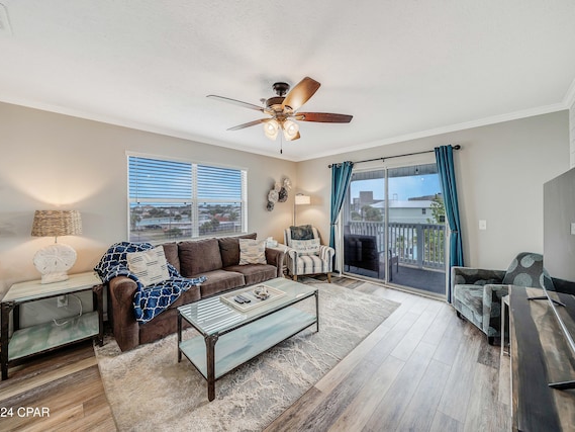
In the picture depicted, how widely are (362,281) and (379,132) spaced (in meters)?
2.61

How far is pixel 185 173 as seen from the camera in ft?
12.9

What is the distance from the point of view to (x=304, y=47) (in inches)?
67.5

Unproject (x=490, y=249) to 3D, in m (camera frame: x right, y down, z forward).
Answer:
(2.70, 0.44, 3.03)

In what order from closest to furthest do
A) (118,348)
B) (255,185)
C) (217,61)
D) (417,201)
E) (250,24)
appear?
(250,24), (217,61), (118,348), (417,201), (255,185)

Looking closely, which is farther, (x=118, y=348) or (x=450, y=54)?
(x=118, y=348)

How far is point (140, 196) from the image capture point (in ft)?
11.5

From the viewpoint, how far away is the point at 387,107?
2.71m

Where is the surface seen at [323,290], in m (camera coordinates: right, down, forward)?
(0.62, 1.23, 3.93)

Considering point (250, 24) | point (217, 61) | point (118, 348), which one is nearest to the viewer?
point (250, 24)

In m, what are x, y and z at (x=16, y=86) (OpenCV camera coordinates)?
(-2.52, -1.21, 2.40)

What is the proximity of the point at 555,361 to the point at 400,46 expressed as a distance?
2006mm

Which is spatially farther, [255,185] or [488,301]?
[255,185]

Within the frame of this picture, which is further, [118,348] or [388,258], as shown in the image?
[388,258]

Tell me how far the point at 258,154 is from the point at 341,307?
317cm

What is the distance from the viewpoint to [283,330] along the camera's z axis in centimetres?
241

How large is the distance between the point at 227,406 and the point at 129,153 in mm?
3196

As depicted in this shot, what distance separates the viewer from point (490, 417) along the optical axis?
1518mm

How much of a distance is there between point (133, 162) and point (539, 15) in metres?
4.21

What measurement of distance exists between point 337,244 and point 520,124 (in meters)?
3.18

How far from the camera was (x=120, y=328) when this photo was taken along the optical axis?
7.92 feet

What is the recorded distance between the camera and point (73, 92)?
2497 mm

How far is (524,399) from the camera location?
805 mm
